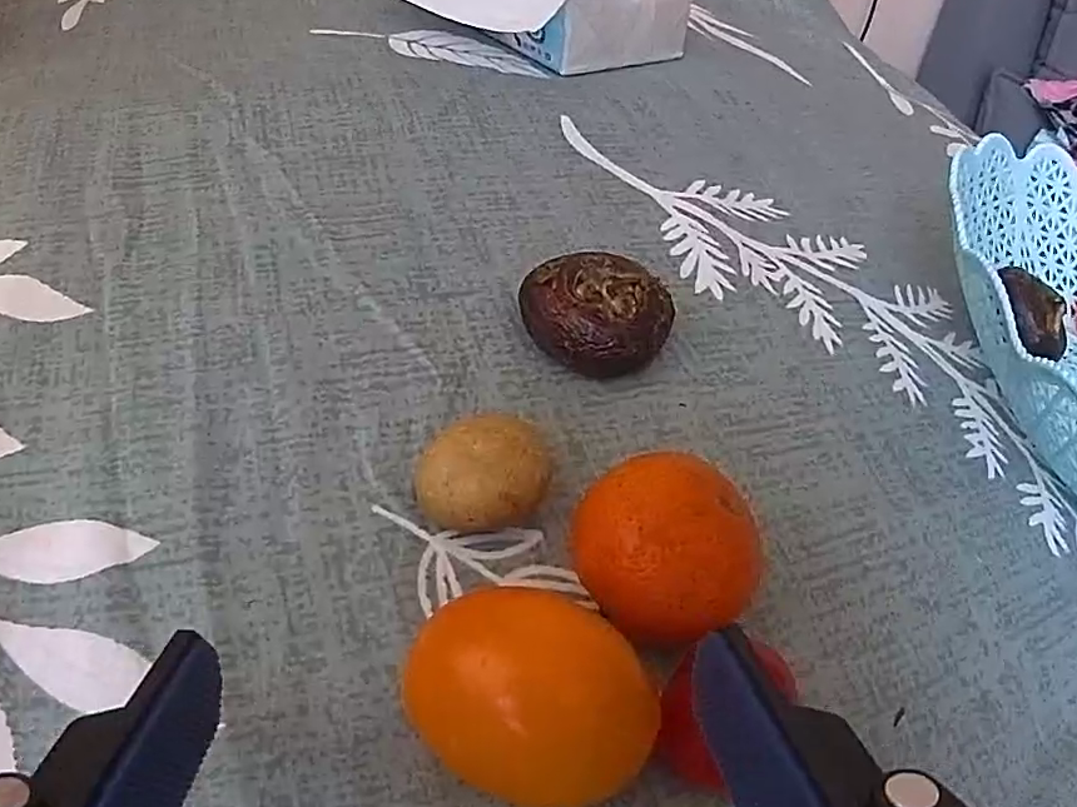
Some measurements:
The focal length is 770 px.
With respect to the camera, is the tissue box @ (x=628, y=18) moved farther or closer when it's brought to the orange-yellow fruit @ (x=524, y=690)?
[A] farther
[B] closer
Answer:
[B]
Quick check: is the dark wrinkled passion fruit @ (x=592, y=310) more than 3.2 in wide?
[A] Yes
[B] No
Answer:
[B]
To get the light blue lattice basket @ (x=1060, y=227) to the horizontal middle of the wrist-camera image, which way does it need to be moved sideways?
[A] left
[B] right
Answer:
[A]
